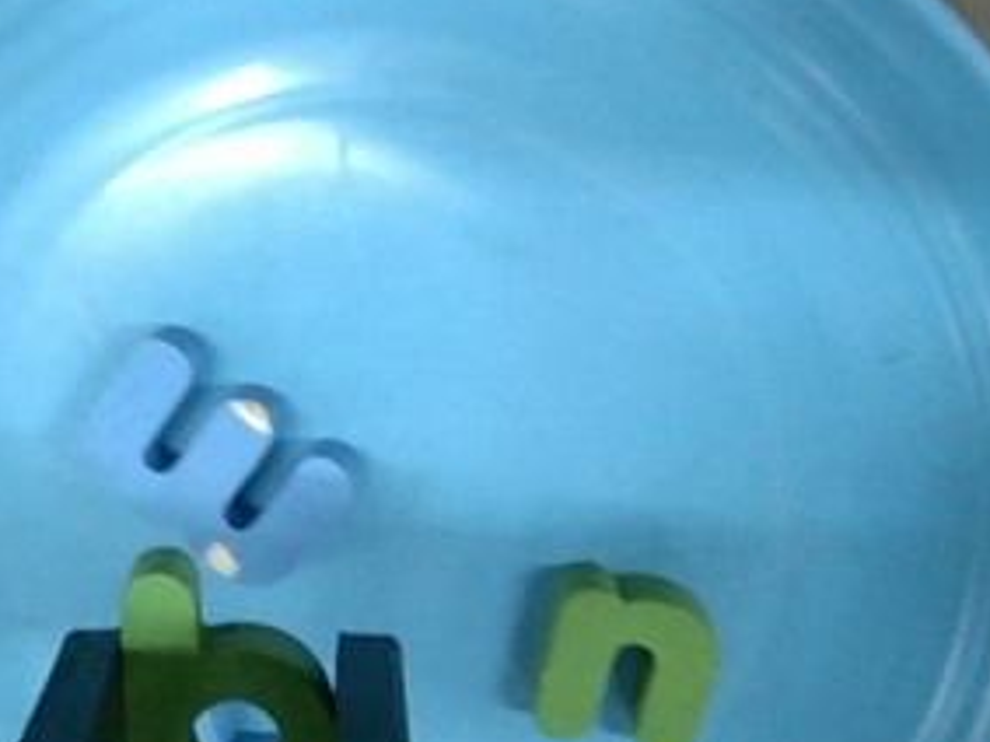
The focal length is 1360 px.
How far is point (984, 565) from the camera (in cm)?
17.9
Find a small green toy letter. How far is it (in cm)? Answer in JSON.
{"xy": [631, 610], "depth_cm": 18.6}
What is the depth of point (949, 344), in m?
0.176
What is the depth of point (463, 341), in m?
0.190
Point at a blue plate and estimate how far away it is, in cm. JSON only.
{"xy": [599, 197], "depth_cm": 18.4}
